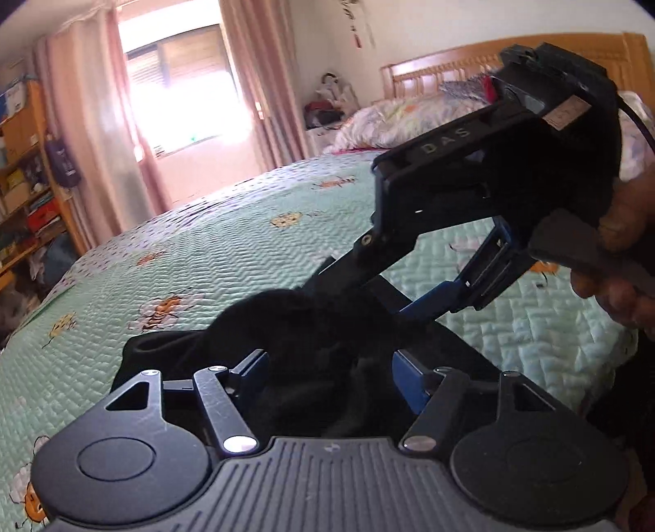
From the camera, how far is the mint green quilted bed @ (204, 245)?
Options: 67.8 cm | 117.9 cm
67.8 cm
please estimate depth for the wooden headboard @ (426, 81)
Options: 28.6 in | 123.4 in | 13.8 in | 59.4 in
59.4 in
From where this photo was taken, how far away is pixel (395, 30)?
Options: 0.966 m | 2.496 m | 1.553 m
1.553 m
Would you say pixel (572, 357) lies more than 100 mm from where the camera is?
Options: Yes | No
Yes
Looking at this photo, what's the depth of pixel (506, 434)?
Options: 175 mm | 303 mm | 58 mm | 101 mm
58 mm
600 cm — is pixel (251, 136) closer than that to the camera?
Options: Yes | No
Yes
